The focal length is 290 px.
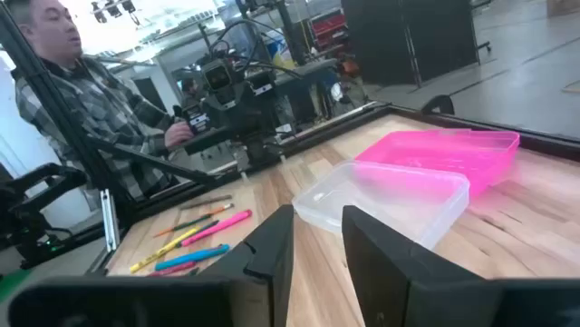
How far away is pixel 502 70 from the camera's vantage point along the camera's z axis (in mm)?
3452

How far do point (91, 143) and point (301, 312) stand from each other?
629 mm

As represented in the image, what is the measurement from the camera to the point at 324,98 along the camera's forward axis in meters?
1.631

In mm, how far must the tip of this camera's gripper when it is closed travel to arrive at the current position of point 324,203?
368

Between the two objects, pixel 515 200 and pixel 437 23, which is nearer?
pixel 515 200

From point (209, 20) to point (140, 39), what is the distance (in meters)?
1.055

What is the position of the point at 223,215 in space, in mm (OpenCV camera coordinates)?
(-133, 99, 587)

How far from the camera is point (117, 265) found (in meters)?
0.562

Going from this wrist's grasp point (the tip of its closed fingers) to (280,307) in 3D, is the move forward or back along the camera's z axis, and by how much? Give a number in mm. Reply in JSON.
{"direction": "back", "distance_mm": 38}

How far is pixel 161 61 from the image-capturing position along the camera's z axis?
14.238 feet

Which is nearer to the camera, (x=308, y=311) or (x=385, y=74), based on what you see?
(x=308, y=311)

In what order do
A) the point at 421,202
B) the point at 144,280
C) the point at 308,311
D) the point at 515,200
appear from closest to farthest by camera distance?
the point at 144,280 < the point at 308,311 < the point at 515,200 < the point at 421,202

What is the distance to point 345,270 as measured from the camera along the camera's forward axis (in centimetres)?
33.5

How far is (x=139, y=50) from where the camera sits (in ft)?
14.007

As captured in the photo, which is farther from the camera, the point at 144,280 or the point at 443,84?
the point at 443,84

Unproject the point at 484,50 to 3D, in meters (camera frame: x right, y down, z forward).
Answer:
(2.705, -1.606, 4.055)

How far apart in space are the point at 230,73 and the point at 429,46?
3.997 m

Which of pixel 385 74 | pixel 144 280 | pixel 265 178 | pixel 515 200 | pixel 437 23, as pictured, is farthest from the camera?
pixel 385 74

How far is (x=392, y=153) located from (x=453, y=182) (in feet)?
0.664

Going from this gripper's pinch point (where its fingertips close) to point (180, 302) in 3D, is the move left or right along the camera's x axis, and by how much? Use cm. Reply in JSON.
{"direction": "left", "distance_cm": 2.4}

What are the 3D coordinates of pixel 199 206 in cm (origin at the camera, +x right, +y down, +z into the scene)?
(-20.9, 9.4, 68.1)

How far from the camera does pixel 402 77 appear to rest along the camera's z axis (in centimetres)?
409.5

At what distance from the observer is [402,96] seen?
407.3 centimetres

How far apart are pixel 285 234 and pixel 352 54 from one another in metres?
4.952

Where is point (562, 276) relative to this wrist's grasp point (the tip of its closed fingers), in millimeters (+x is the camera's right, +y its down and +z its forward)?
(213, 72, 131)

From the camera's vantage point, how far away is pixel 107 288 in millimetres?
35

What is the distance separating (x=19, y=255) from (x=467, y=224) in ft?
3.251
